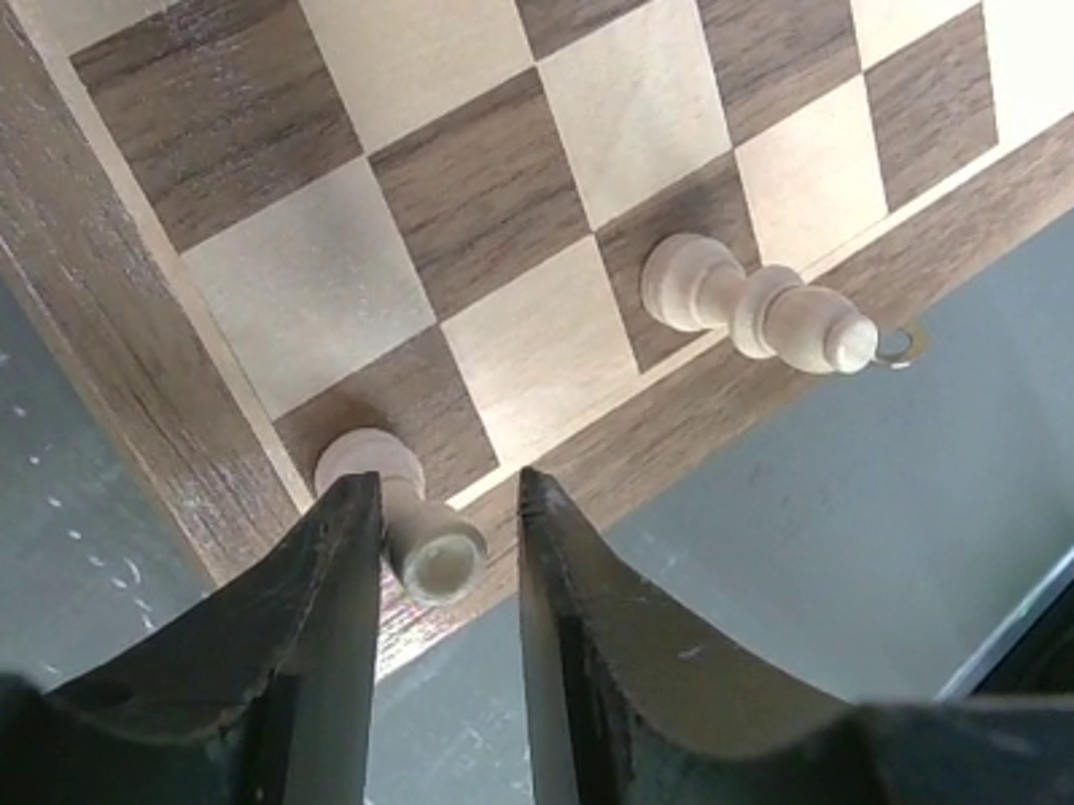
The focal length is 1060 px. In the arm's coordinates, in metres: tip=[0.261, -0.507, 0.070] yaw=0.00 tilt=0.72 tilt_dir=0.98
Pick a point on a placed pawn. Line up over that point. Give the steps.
Placed pawn: at (434, 545)
Spot straight below the gripper: (445, 500)
Offset right in the picture ~ -0.003 m
Offset up in the picture ~ -0.005 m
Picture right, in the arm's axes = (cos(yaw), sin(yaw)) = (cos(0.00), sin(0.00)) = (1.000, 0.000)
Picture up, in the arm's axes = (-sin(yaw), cos(yaw)) = (0.000, 1.000)
Move = offset right * picture right + offset up * picture up = -0.003 * (1.000, 0.000) + (-0.005) * (0.000, 1.000) = (-0.003, -0.005) m
Goal = tip + move = (0.261, -0.507) + (-0.003, -0.005) = (0.258, -0.512) m
Length of the move = sqrt((-0.003)**2 + (-0.005)**2) = 0.006 m
Lined up before the move (within 0.02 m)? 0.006 < 0.02, so yes
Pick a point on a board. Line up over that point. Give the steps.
Board: at (321, 47)
Spot straight below the gripper: (445, 500)
Offset right in the picture ~ -0.009 m
Offset up in the picture ~ 0.062 m
Picture right, in the arm's axes = (cos(yaw), sin(yaw)) = (cos(0.00), sin(0.00)) = (1.000, 0.000)
Picture up, in the arm's axes = (-sin(yaw), cos(yaw)) = (0.000, 1.000)
Move = offset right * picture right + offset up * picture up = -0.009 * (1.000, 0.000) + 0.062 * (0.000, 1.000) = (-0.009, 0.062) m
Goal = tip + move = (0.261, -0.507) + (-0.009, 0.062) = (0.252, -0.445) m
Length of the move = sqrt((-0.009)**2 + 0.062**2) = 0.063 m
Lined up before the move (within 0.02 m)? 0.063 >= 0.02, so no
